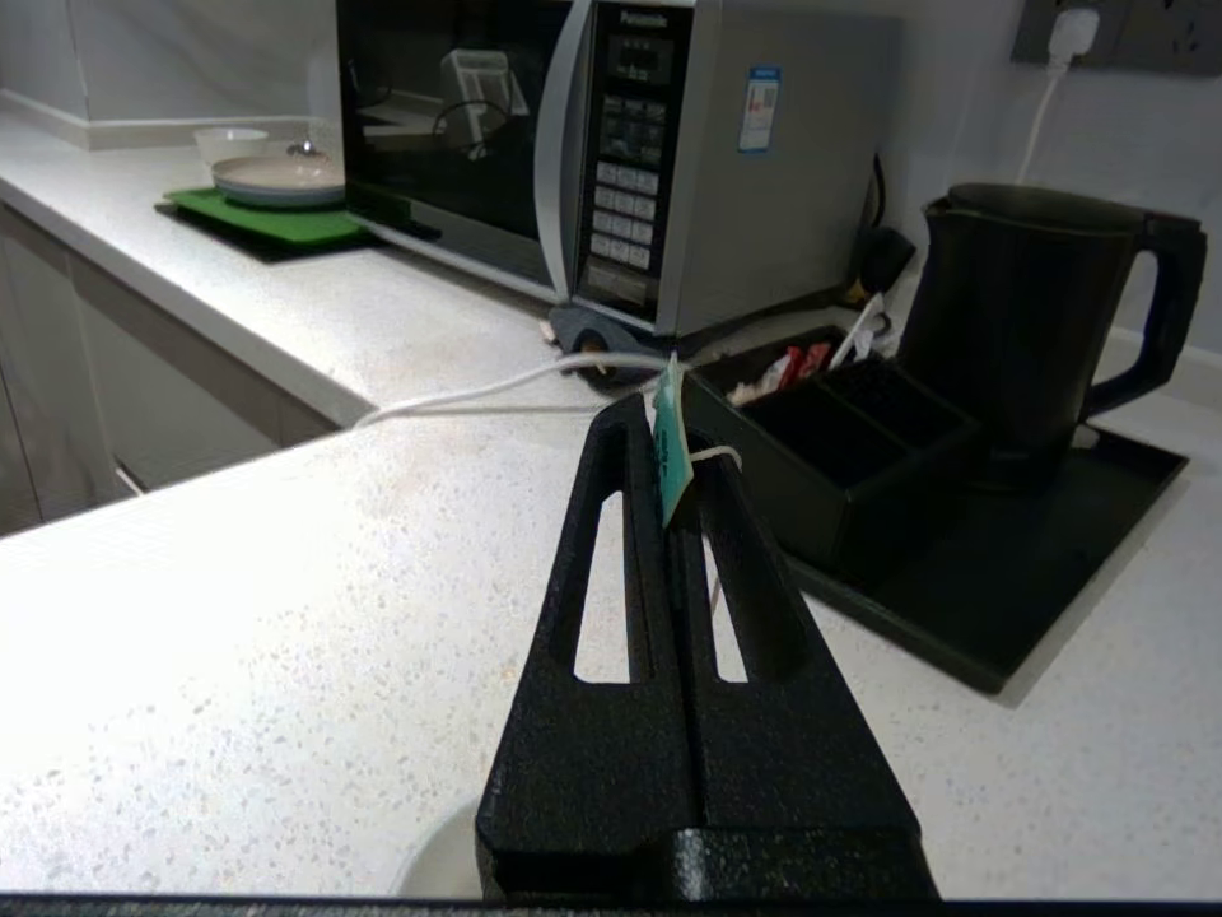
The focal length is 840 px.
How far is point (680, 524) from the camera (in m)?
0.106
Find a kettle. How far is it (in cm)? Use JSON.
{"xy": [1034, 246], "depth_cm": 48.9}
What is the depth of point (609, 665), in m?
0.387
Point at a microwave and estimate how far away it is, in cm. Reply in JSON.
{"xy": [610, 150], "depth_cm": 65.6}
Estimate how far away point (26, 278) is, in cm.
131.2
